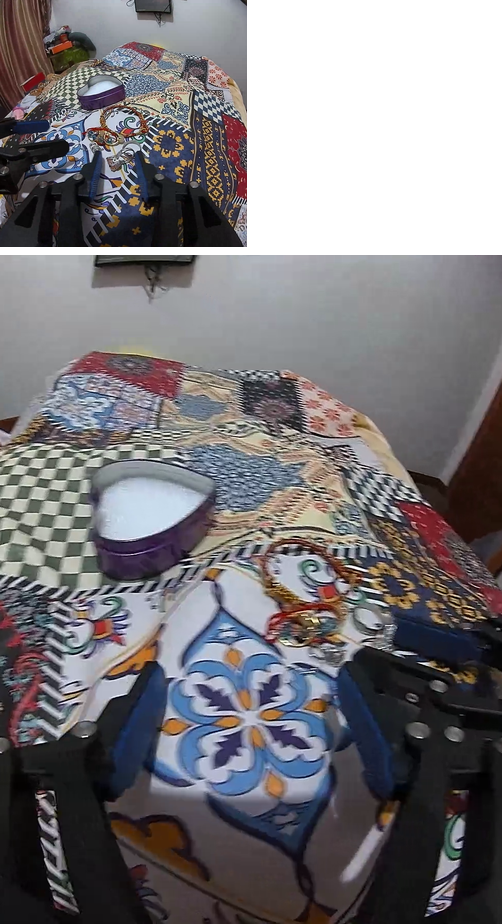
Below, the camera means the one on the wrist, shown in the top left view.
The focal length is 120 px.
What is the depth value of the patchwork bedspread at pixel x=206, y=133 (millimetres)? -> 172
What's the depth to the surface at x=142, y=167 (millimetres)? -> 90
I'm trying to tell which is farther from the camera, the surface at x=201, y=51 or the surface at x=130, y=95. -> surface at x=201, y=51
